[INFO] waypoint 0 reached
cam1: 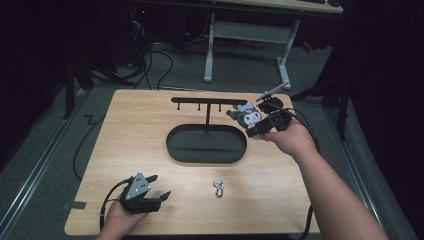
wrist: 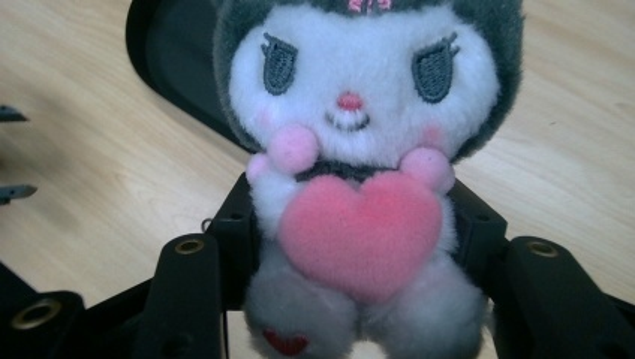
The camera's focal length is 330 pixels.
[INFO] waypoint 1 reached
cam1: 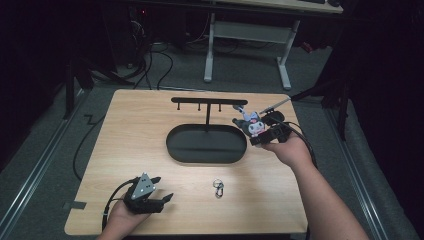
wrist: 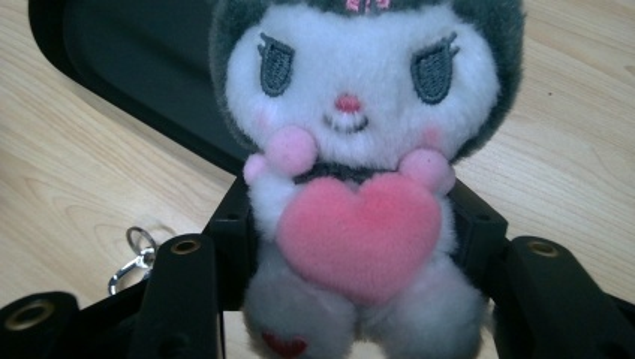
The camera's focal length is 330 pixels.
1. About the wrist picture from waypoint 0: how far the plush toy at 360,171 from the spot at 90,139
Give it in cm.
I get 35.0 centimetres.
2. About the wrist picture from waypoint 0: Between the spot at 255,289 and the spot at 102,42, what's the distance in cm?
Roughly 37.8 centimetres in a straight line.
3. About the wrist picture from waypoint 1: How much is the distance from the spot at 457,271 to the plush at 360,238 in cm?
I get 2.7 centimetres.
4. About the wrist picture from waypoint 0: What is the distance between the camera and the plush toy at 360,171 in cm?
Its depth is about 7.9 centimetres.
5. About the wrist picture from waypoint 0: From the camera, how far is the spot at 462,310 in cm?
The camera is 6.9 centimetres from the spot at 462,310.
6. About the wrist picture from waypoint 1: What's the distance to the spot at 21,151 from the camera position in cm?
26.7 centimetres, roughly.
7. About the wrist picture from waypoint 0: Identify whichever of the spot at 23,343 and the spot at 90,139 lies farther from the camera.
I think the spot at 90,139.
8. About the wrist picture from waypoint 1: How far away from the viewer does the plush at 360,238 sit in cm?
Somewhere near 6.8 centimetres.
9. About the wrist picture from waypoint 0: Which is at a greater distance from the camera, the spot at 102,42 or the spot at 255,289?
Looks like the spot at 102,42.
